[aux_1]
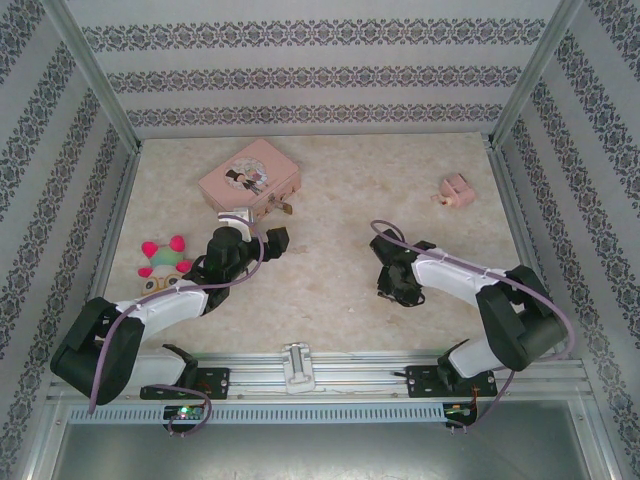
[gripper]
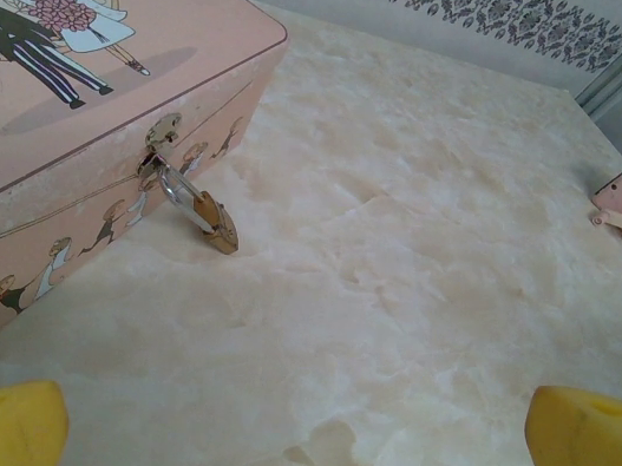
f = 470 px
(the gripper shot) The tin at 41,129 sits 15.7 centimeters from the camera.
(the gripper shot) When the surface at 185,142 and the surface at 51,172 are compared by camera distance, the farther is the surface at 185,142.
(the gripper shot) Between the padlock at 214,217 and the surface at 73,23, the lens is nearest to the surface at 73,23.
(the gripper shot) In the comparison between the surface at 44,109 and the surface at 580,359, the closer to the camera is the surface at 44,109.
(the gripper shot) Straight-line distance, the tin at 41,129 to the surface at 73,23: 6.9 centimeters.
